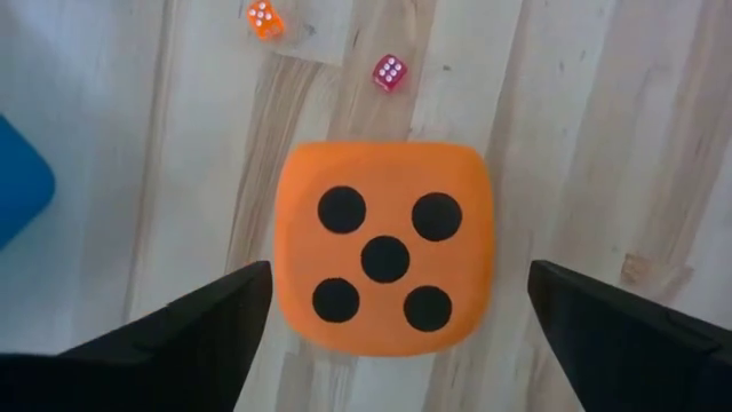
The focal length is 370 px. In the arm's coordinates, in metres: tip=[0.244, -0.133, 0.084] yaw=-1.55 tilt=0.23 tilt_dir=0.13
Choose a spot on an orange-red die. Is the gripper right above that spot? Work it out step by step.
Orange-red die: at (386, 242)
Going straight down, the gripper lands at: (400, 258)
Offset right in the picture ≈ -0.005 m
Offset up in the picture ≈ 0.005 m
Picture right, in the arm's axes = (cos(yaw), sin(yaw)) = (cos(-1.55), sin(-1.55)) = (0.021, -1.000)
Picture up, in the arm's axes = (-sin(yaw), cos(yaw)) = (1.000, 0.021)
Move = offset right * picture right + offset up * picture up = -0.005 * (0.021, -1.000) + 0.005 * (1.000, 0.021) = (0.005, 0.005) m
New position = tip + move = (0.244, -0.133) + (0.005, 0.005) = (0.249, -0.128) m
Distance to move = sqrt(0.005^2 + 0.005^2) = 0.007 m
Lined up (within 0.02 m)? 0.007 < 0.02, so yes
